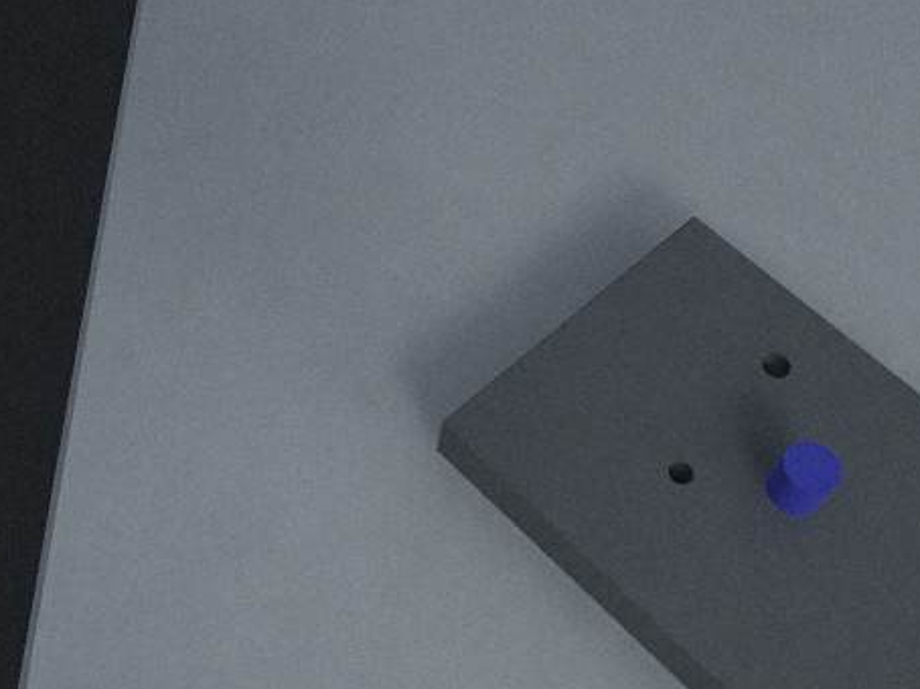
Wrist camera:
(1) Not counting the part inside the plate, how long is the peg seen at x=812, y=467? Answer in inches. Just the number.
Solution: 0.4
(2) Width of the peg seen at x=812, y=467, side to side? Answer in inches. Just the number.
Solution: 0.4
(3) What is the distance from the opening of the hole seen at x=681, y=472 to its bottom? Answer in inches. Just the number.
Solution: 0.3
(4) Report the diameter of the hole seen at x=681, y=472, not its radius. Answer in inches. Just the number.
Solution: 0.2
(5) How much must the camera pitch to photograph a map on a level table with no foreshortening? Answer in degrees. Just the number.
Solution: 33
